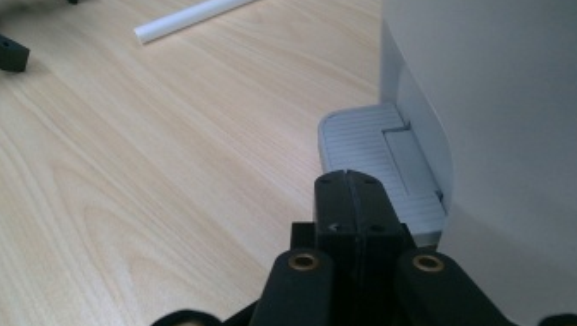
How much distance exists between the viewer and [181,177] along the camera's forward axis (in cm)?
19.4

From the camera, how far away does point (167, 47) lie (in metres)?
0.272

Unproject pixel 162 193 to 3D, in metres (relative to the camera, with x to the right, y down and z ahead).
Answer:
(-0.063, 0.015, 0.189)

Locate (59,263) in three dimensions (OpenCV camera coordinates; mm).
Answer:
(-103, 45, 171)

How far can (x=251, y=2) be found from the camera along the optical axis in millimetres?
300

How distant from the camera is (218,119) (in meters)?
0.219

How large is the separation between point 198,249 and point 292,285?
4.55 inches

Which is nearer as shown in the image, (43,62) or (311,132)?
(311,132)

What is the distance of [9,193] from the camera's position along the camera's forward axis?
0.202m

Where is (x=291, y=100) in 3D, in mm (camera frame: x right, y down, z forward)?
(2, -37, 222)

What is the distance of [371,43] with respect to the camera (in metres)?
0.249

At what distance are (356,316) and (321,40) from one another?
217 mm

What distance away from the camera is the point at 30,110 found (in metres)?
0.245

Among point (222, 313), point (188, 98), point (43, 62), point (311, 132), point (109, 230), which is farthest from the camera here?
point (43, 62)

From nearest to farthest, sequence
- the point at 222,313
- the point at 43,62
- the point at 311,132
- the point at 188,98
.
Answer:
the point at 222,313 → the point at 311,132 → the point at 188,98 → the point at 43,62

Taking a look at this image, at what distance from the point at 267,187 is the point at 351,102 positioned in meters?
0.074

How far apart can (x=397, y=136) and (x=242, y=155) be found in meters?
0.082

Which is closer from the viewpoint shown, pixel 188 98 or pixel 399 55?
pixel 399 55

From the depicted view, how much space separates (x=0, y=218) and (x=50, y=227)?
30mm

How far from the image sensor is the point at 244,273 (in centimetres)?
15.7

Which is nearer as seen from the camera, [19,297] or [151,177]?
[19,297]

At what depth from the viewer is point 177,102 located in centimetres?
23.3

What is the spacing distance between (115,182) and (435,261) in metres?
0.175
